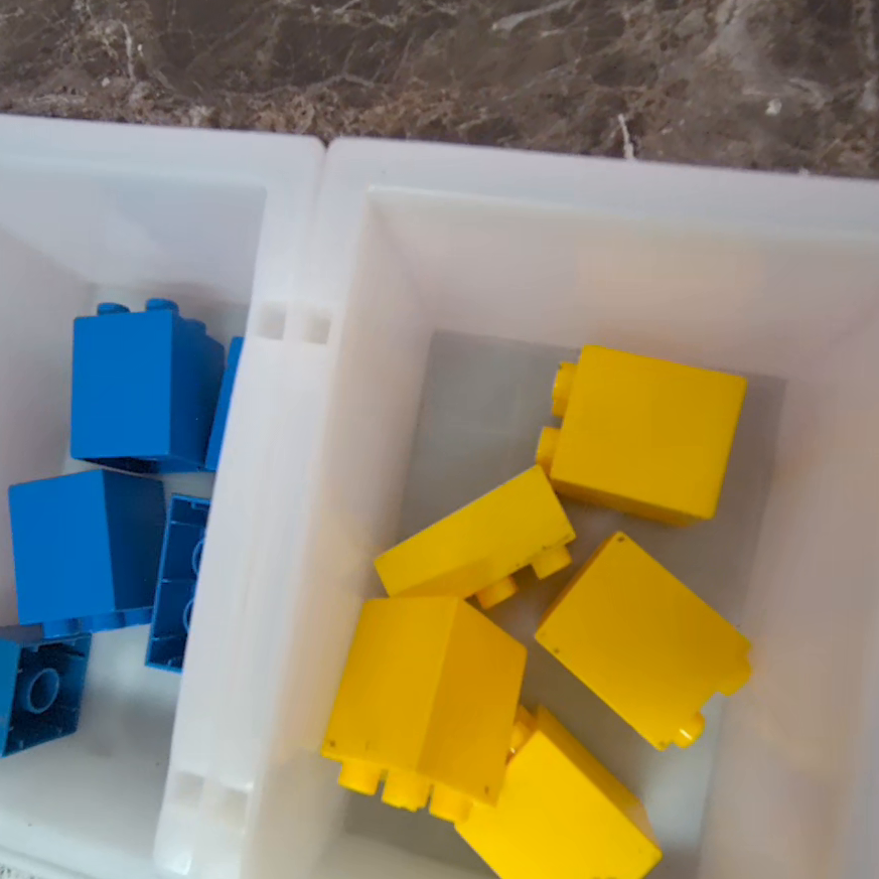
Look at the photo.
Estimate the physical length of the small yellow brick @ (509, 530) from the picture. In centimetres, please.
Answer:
approximately 4.3 centimetres
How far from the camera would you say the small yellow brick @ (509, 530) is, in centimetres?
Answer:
approximately 16.7 centimetres
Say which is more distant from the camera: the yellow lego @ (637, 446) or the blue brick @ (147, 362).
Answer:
the blue brick
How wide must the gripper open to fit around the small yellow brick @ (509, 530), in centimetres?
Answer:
approximately 2.4 centimetres
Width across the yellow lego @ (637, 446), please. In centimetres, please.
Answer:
approximately 4.1 centimetres
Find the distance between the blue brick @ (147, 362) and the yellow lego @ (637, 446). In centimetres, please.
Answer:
approximately 13.3 centimetres
